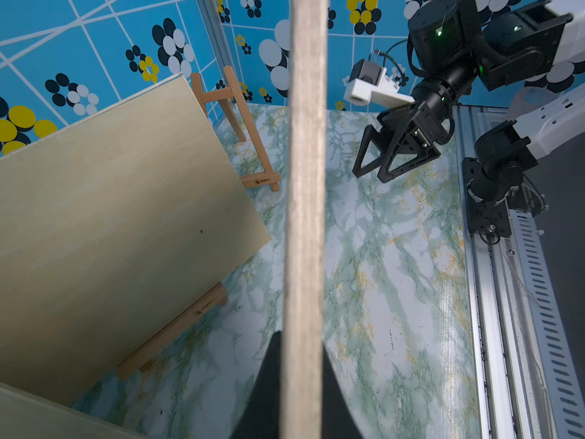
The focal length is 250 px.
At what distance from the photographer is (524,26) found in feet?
0.907

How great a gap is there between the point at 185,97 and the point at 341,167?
411 millimetres

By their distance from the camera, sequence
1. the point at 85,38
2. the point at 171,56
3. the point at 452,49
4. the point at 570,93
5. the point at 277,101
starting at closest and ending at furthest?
the point at 452,49 < the point at 570,93 < the point at 85,38 < the point at 171,56 < the point at 277,101

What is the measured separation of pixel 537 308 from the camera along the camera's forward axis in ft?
1.347

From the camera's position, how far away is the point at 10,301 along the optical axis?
1.057 feet

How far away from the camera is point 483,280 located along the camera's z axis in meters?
0.445

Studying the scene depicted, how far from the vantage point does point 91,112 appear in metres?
0.486

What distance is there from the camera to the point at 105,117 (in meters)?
0.306

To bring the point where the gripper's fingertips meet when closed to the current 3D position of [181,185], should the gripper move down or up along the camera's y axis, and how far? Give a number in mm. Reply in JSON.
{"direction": "up", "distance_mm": 96}

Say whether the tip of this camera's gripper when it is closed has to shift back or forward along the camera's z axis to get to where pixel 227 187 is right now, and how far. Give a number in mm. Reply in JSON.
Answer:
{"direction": "forward", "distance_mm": 320}

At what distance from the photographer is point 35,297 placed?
33.4cm

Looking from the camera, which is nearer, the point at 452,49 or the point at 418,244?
the point at 452,49

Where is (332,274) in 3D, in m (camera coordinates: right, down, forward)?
(0.080, 0.099, 0.487)

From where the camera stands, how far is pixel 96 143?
12.24 inches

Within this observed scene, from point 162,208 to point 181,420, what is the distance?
30.9 centimetres

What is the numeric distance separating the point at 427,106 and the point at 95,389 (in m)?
0.665

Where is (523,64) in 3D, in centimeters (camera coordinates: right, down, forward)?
(27.3, -17.2, 28.3)

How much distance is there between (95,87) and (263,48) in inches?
19.15

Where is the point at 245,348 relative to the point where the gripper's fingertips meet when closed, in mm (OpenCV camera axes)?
(-82, 164, 340)

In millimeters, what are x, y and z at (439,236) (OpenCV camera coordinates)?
(295, 32, 499)

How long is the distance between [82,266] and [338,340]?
40.4 cm

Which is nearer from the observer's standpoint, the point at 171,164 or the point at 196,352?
the point at 171,164

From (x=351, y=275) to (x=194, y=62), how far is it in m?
0.710

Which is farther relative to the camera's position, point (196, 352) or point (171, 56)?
point (171, 56)

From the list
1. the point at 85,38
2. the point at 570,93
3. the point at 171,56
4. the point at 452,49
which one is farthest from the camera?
the point at 171,56

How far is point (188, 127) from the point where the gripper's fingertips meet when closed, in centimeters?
34.8

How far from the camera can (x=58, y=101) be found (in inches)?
17.06
